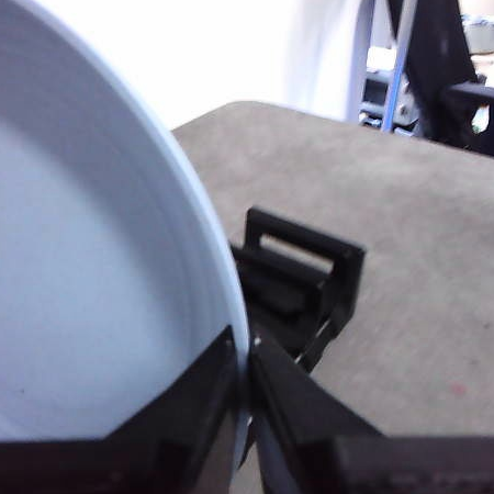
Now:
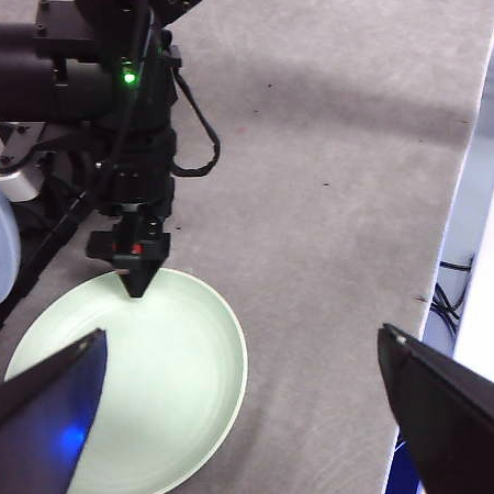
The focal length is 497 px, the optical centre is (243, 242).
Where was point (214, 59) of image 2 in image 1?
[399, 272]
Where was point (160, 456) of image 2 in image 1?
out of view
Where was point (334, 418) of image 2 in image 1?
out of view
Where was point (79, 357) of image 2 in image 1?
on the gripper
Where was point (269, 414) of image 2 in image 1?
out of view
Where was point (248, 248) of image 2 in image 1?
out of view
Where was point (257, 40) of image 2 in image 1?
[454, 257]
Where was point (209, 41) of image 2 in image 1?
[388, 246]
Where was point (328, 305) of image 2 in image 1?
out of view
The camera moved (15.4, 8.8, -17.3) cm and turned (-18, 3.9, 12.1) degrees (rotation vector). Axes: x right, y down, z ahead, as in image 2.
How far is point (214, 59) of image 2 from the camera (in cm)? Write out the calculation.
In image 1: (399, 272)
Lens distortion: small
Corrected for the turn = (399, 272) rotated by (18, -3.9, -12.1) degrees = (354, 84)
Disparity in x = 354 - 214 = 140 px
Pixels from centre = 354 - 243 = 111 px
Depth = (focal length * move right - pixels from centre * move ahead) / disparity = (497 * 15.4 - 111 * (-17.3)) / 140 = (7653.8 - (-1920.3)) / 140 = 9574.1 / 140 = 68.4 cm
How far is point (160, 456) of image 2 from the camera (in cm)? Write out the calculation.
In image 1: out of view, so can't triangulate
Depth by eye ~ 38.7 cm
